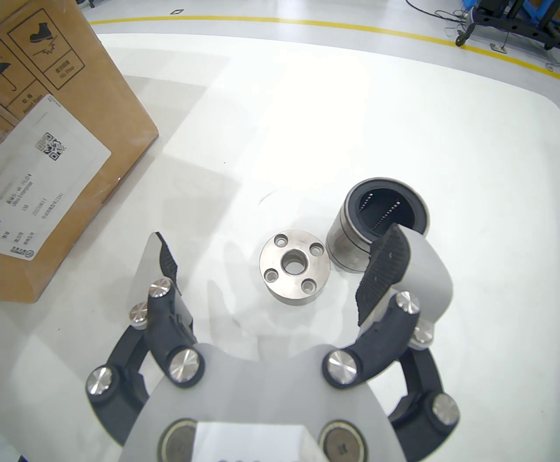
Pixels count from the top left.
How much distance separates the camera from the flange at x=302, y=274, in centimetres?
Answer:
16.0 cm
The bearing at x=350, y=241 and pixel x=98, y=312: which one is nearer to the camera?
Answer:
The bearing at x=350, y=241
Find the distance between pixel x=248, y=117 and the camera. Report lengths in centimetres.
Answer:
26.8 cm
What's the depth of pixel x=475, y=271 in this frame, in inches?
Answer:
6.6 in
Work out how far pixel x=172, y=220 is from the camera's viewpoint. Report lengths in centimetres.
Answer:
21.8 cm
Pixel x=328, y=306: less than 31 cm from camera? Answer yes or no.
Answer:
Yes
